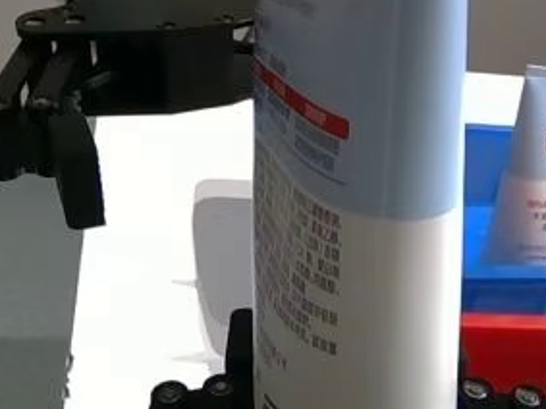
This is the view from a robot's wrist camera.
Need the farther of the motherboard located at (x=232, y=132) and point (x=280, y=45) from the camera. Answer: I can't spot any motherboard.
